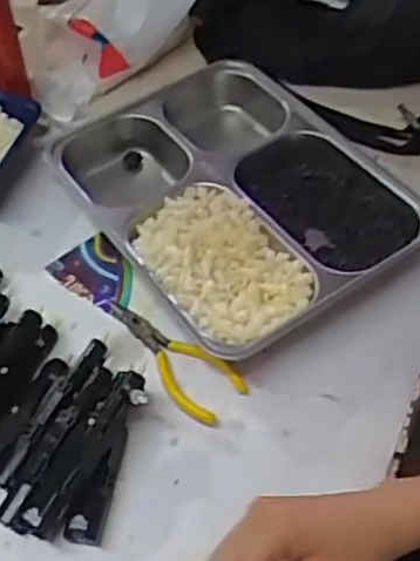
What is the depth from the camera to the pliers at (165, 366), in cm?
53.9
